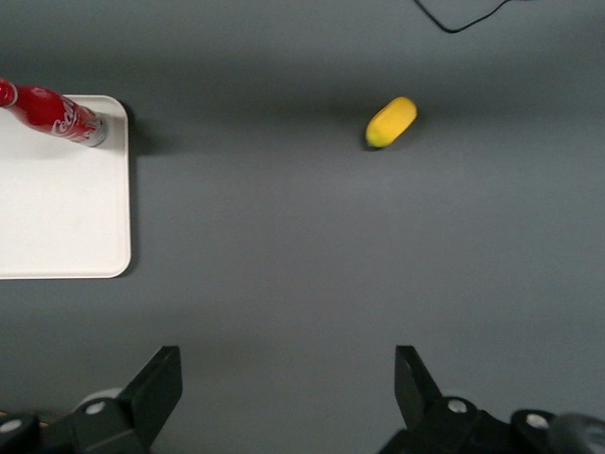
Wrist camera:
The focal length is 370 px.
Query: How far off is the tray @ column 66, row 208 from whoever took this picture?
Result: approx. 535 millimeters
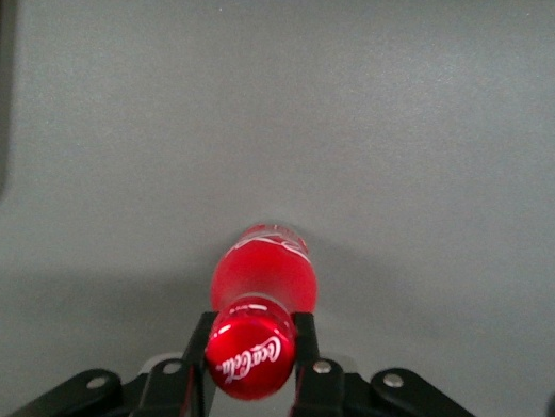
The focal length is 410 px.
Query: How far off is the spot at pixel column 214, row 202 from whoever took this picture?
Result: approx. 306 millimeters
